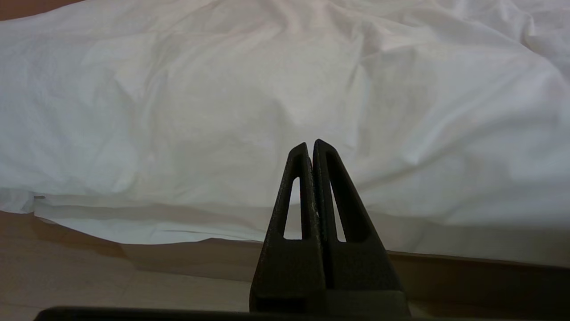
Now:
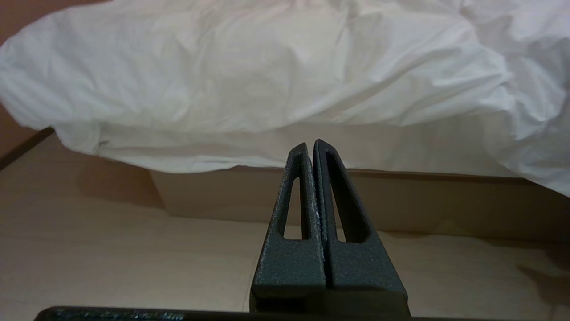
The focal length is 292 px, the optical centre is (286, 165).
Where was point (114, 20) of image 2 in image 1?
[31, 48]
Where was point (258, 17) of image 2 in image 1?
[232, 50]
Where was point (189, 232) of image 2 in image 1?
[159, 295]
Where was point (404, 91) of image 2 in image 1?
[456, 181]
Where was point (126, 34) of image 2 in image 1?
[44, 70]
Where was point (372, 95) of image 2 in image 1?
[403, 179]
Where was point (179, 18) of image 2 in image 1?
[125, 46]
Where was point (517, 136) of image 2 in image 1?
out of view
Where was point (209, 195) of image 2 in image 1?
[183, 255]
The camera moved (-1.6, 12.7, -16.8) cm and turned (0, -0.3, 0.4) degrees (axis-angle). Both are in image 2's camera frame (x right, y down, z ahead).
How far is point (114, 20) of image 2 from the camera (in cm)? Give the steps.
Match in image 1: (31, 48)
Lens distortion: small
Corrected for the turn = (31, 48) rotated by (0, 0.3, -0.4) degrees = (33, 50)
Parallax in x = 33 - 114 = -81 px
Pixels from centre = 33 - 286 = -253 px
Depth = (focal length * move right - pixels from centre * move ahead) / parallax = (292 * (-1.6) - (-253) * (-16.8)) / (-81) = (-467.2 - 4250.4) / (-81) = -4717.6 / (-81) = 58.2 cm
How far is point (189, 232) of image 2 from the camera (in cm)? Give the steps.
Match in image 1: (159, 295)
Lens distortion: small
Corrected for the turn = (159, 295) rotated by (0, 0.3, -0.4) degrees = (162, 296)
Parallax in y = 296 - 232 = 64 px
Pixels from centre = 296 - 165 = 131 px
Depth = (focal length * move down - pixels from centre * move ahead) / parallax = (292 * 12.7 - 131 * (-16.8)) / 64 = (3708.4 - (-2200.8)) / 64 = 5909.2 / 64 = 92.3 cm
